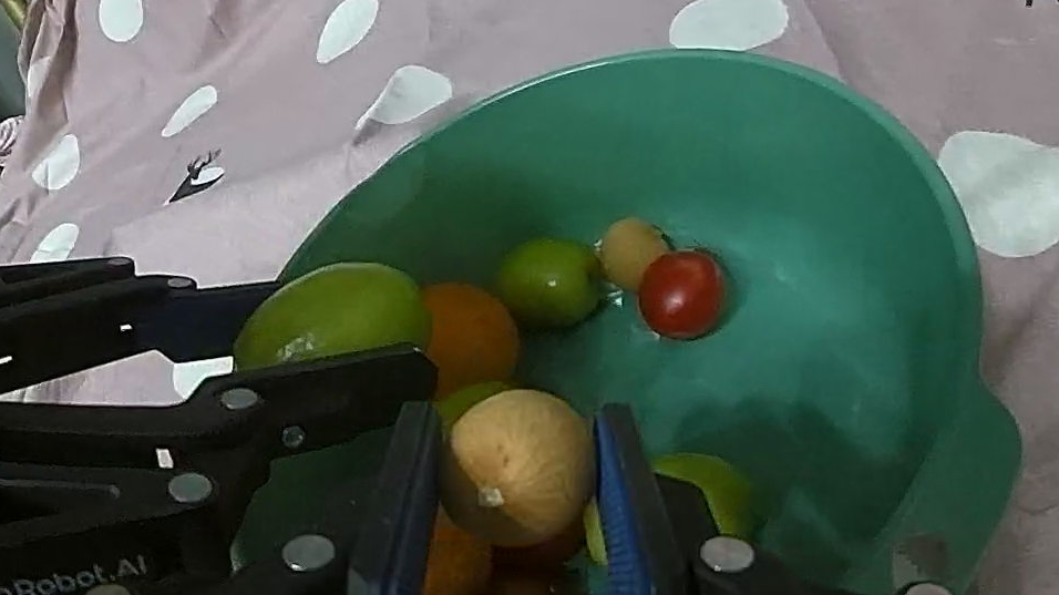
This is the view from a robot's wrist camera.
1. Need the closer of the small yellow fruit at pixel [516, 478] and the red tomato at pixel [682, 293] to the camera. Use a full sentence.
The small yellow fruit at pixel [516, 478] and the red tomato at pixel [682, 293] differ in depth, and the closer of them is the small yellow fruit.
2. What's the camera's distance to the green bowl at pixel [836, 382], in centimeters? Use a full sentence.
Relative to the camera, the green bowl at pixel [836, 382] sits at a depth of 18.9 cm.
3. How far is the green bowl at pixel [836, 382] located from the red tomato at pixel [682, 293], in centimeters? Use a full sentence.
distance from the green bowl at pixel [836, 382] to the red tomato at pixel [682, 293] is roughly 5.9 cm
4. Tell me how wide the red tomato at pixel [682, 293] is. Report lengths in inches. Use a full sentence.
The red tomato at pixel [682, 293] has a width of 1.1 in.
